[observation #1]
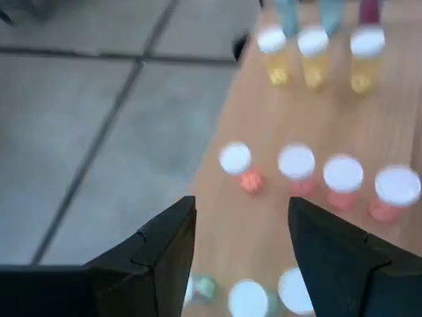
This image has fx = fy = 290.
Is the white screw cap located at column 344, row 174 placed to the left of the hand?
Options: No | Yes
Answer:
No
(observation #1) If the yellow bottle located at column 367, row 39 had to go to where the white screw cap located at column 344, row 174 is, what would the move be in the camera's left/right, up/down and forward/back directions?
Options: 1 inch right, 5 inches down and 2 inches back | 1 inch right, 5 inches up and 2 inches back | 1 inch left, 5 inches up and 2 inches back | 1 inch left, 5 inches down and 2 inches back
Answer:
1 inch left, 5 inches down and 2 inches back
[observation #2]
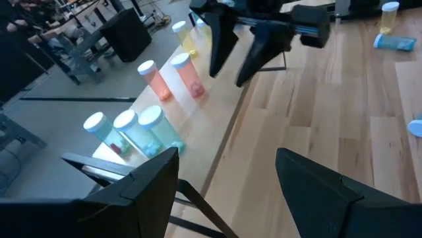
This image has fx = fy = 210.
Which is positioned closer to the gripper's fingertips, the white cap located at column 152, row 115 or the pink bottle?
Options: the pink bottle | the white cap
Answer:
the white cap
